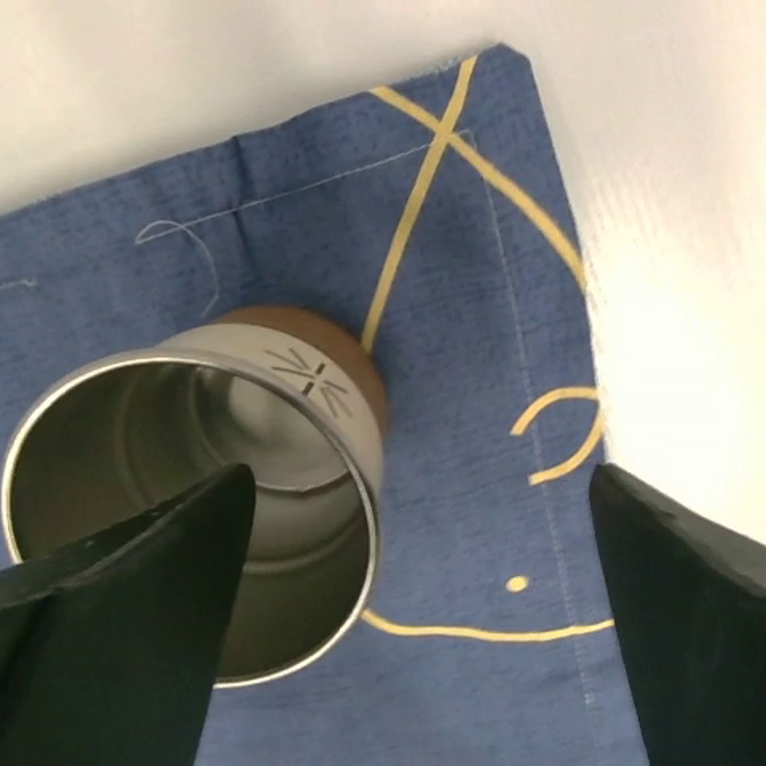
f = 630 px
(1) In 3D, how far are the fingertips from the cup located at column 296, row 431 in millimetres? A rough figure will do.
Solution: The gap is 70 millimeters.
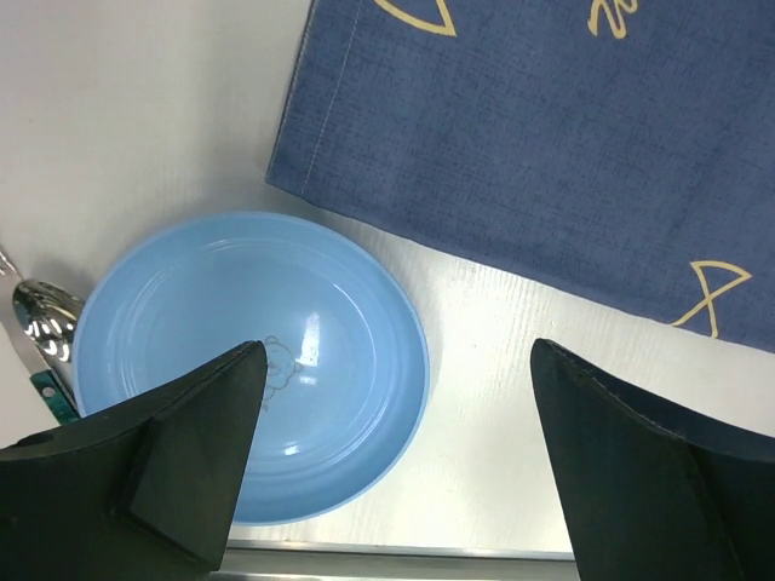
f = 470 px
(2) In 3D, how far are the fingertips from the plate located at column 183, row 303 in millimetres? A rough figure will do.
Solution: The gap is 176 millimeters.
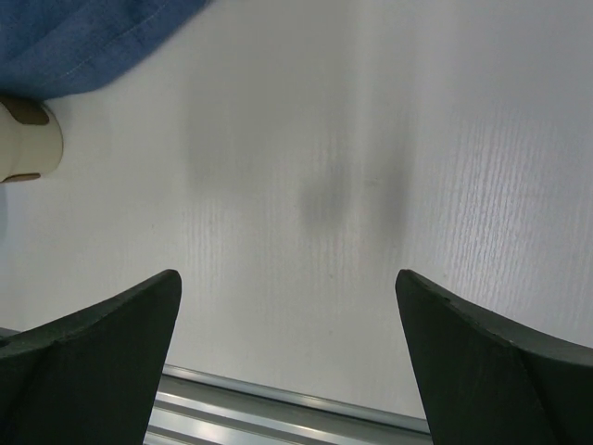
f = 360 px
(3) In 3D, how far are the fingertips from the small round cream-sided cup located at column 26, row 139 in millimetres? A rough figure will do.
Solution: The gap is 250 millimeters.
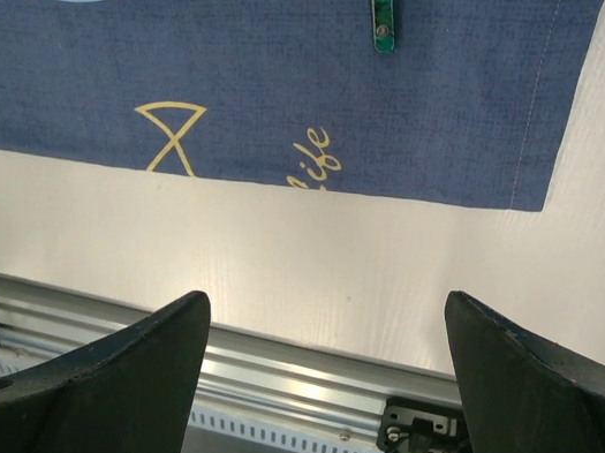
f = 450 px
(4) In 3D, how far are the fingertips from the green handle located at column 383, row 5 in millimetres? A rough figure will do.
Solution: The gap is 164 millimeters.
